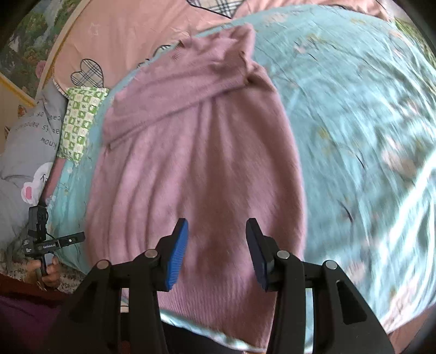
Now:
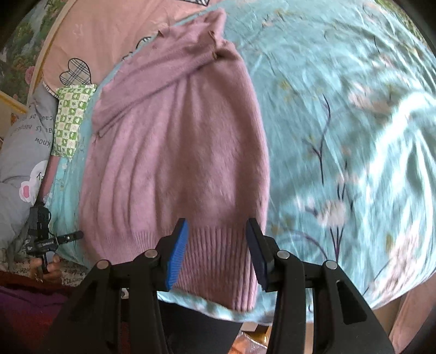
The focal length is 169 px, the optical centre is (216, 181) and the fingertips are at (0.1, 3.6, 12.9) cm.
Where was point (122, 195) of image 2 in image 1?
[137, 224]
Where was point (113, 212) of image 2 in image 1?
[127, 241]
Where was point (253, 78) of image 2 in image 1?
[290, 118]
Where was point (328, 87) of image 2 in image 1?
[364, 140]
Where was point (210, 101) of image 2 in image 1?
[242, 138]
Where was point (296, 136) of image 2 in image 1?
[333, 197]
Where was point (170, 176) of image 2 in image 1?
[196, 217]
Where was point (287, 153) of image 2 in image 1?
[323, 215]
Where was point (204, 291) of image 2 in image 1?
[227, 328]
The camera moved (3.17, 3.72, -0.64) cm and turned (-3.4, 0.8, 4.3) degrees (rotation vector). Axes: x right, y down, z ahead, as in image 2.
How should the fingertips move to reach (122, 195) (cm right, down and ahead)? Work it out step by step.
Same point in image 1: (137, 224)
Lens distortion: too large to triangulate
Estimated depth ≈ 23.2 cm
Right of the camera ≈ -14.7 cm
Down from the camera ≈ 2.2 cm
From the fingertips = (right, down, depth) - fingertips = (-14.7, 2.2, 23.2) - (0.1, 3.6, 12.9) = (-14.8, -1.4, 10.3) cm
Would the fingertips close on that exact spot? no
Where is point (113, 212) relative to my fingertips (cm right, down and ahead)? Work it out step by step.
Same point in image 1: (127, 241)
Lens distortion: too large to triangulate
Estimated depth ≈ 23.1 cm
Right of the camera ≈ -16.6 cm
Down from the camera ≈ 5.1 cm
From the fingertips = (right, down, depth) - fingertips = (-16.6, 5.1, 23.1) - (0.1, 3.6, 12.9) = (-16.7, 1.5, 10.2) cm
Would the fingertips close on that exact spot? no
